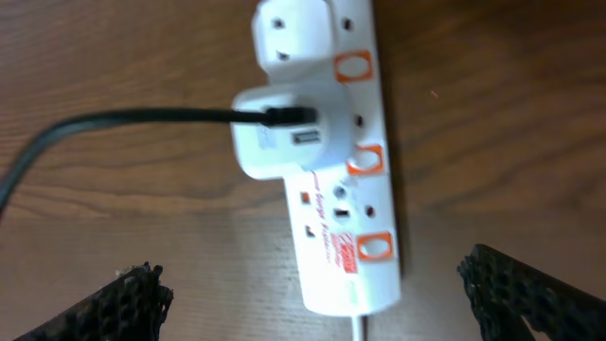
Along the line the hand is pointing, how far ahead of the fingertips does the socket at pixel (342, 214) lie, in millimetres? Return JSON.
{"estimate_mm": 91}
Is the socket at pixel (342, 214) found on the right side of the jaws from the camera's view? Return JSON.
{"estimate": true}
